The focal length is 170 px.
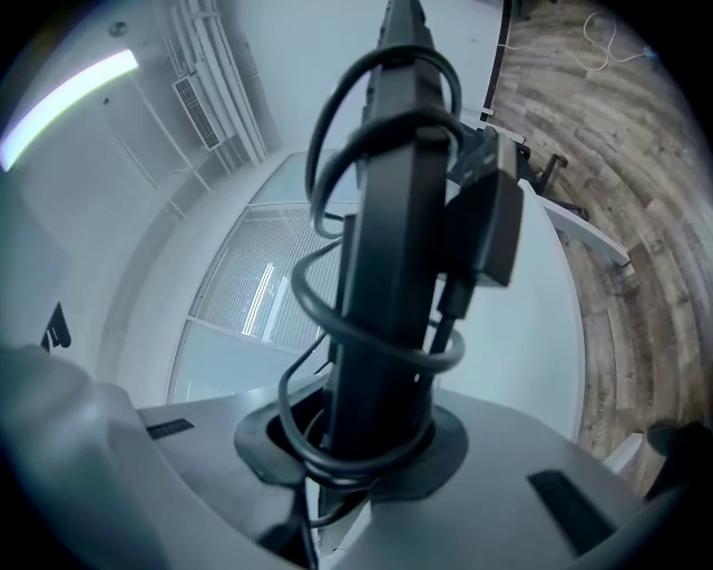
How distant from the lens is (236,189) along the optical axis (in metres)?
1.40

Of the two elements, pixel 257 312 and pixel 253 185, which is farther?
pixel 253 185

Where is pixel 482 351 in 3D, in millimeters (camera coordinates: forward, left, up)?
(627, -563, -282)

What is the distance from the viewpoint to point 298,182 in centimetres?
134.2

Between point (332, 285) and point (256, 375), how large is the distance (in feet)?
2.02

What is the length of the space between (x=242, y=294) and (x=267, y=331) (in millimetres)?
323

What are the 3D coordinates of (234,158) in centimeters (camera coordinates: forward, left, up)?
(156.6, 159.6, 169.1)

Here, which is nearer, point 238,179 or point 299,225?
point 299,225

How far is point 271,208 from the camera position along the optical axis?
4.011 feet

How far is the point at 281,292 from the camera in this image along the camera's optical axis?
907 mm

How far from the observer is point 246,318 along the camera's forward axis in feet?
2.80

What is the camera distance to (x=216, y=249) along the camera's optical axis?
3.492 feet

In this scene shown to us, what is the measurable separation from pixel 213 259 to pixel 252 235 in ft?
1.17

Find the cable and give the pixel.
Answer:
[296, 286]

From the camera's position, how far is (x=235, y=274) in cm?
99.2

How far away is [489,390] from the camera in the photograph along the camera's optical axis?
551 millimetres

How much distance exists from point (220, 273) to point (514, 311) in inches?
72.59

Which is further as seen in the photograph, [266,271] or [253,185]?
[253,185]
